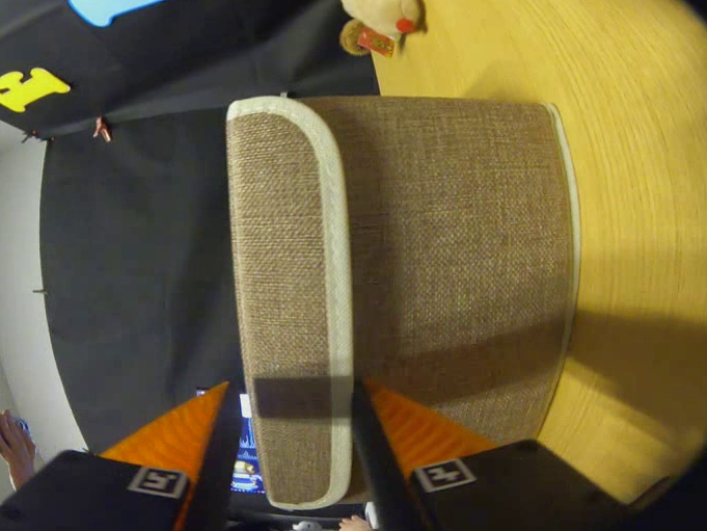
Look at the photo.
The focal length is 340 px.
Q: The storage box near (x=455, y=255): more than 200 millimeters from the lens or not? Yes or no?
A: no
Q: The beige plush toy near (x=380, y=4): more than 600 millimeters from the lens or not? Yes or no?
A: no
Q: Point (x=480, y=259): more than 100 millimeters from the lens or not? Yes or no?
A: yes
Q: Point (x=449, y=139): more than 200 millimeters from the lens or not? Yes or no?
A: no
Q: Point (x=379, y=29): more than 100 millimeters from the lens or not? Yes or no?
A: yes
Q: Point (x=18, y=196): more than 600 millimeters from the lens or not? Yes or no?
A: yes
Q: nearer the camera? point (x=446, y=69) or point (x=436, y=470)
A: point (x=436, y=470)
